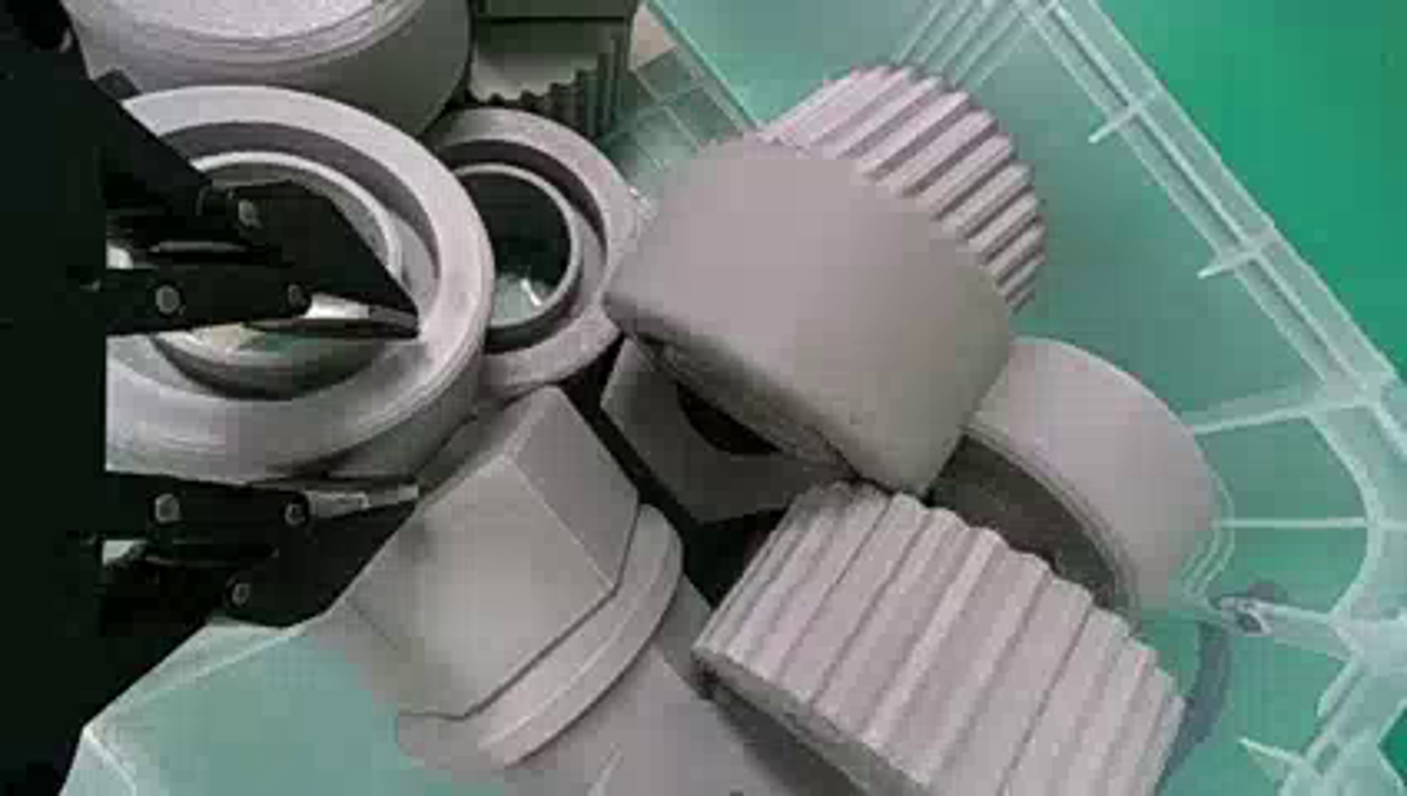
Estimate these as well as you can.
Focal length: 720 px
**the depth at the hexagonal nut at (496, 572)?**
Estimated at 18.4 centimeters.

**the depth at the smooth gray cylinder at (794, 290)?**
Estimated at 14.8 centimeters.

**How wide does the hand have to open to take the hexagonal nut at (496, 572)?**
My estimate is 7.5 centimeters.

